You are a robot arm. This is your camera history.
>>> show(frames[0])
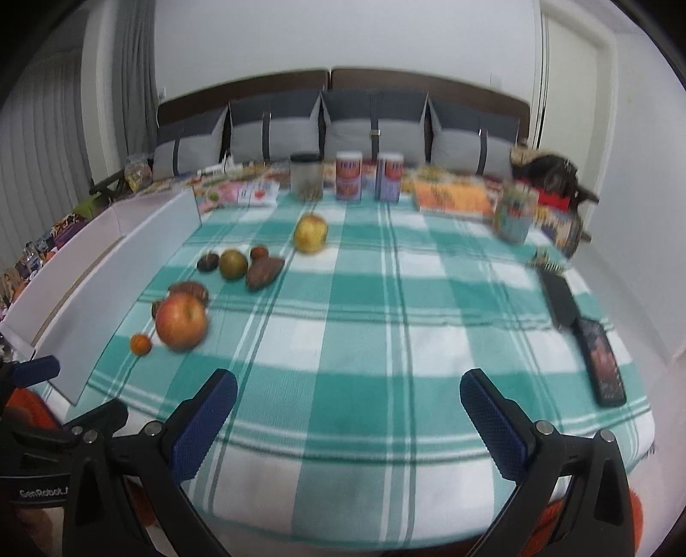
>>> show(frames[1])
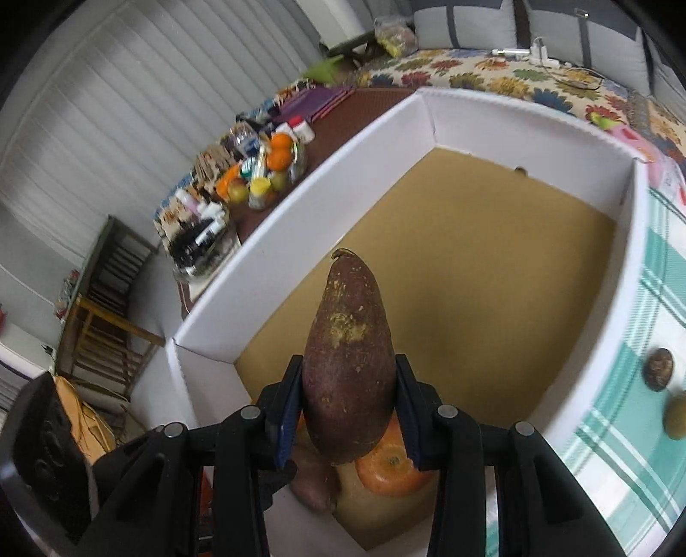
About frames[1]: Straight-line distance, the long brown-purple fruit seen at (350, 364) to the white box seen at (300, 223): 229 millimeters.
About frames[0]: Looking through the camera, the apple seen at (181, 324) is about 256 millimeters away.
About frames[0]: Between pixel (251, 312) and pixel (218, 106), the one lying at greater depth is pixel (218, 106).
